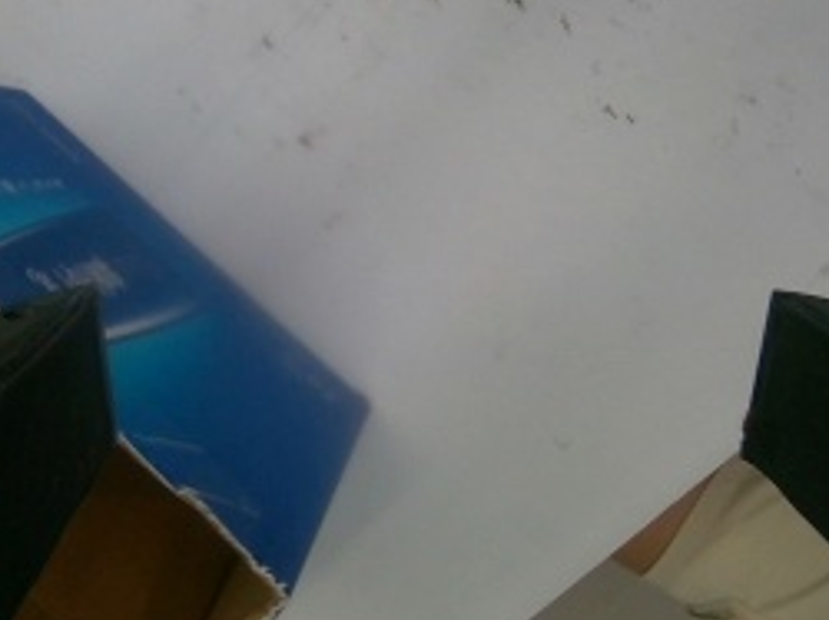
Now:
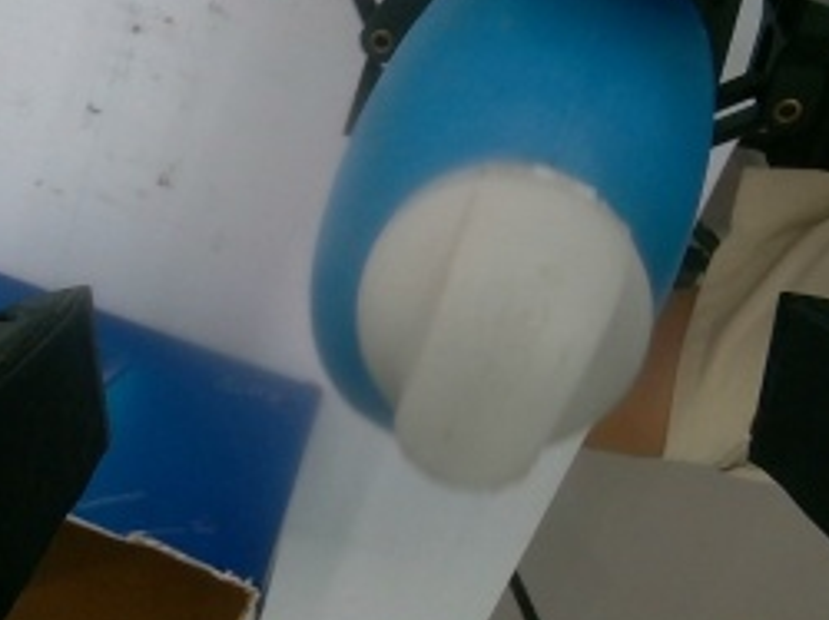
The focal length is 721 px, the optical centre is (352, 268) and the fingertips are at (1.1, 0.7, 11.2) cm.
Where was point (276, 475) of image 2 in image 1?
[318, 479]
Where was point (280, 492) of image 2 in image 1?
[319, 498]
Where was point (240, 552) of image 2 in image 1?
[276, 548]
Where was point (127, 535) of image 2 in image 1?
[179, 489]
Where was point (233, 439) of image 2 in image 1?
[287, 424]
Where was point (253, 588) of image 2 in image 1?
[283, 594]
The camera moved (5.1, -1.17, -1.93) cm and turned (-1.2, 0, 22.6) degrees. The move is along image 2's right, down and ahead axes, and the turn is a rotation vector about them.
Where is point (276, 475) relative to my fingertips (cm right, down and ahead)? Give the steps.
In image 1: (318, 479)
Lens distortion: small
Without the rotation = (318, 479) rotated by (1.2, 0, -22.6) degrees = (398, 460)
Disparity in x = 398 - 276 = 122 px
Pixels from centre = 398 - 352 = 46 px
Depth = (focal length · move right - pixels from centre · move ahead) / disparity = (721 · 5.1 - 46 · (-1.93)) / 122 = (3677.1 - (-88.78)) / 122 = 3765.88 / 122 = 30.9 cm
Right of the camera = (x - centre x) · depth / focal length = (276 - 352) · 30.9 / 721 = -3.3 cm
Down from the camera = (y - centre y) · depth / focal length = (475 - 268) · 30.9 / 721 = 8.9 cm
From the fingertips = (right, down, depth) - fingertips = (-3.3, 8.9, 30.9) - (1.1, 0.7, 11.2) = (-4.4, 8.2, 19.7) cm
Between the fingers? no
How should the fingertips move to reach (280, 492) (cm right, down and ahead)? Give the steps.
In image 1: (319, 498)
Lens distortion: small
Without the rotation = (319, 498) rotated by (1.2, 0, -22.6) degrees = (407, 477)
Disparity in x = 407 - 280 = 127 px
Pixels from centre = 407 - 352 = 55 px
Depth = (focal length · move right - pixels from centre · move ahead) / disparity = (721 · 5.1 - 55 · (-1.93)) / 127 = (3677.1 - (-106.15)) / 127 = 3783.25 / 127 = 29.8 cm
Right of the camera = (x - centre x) · depth / focal length = (280 - 352) · 29.8 / 721 = -3.0 cm
Down from the camera = (y - centre y) · depth / focal length = (492 - 268) · 29.8 / 721 = 9.3 cm
From the fingertips = (right, down, depth) - fingertips = (-3.0, 9.3, 29.8) - (1.1, 0.7, 11.2) = (-4.1, 8.6, 18.6) cm
Between the fingers? no
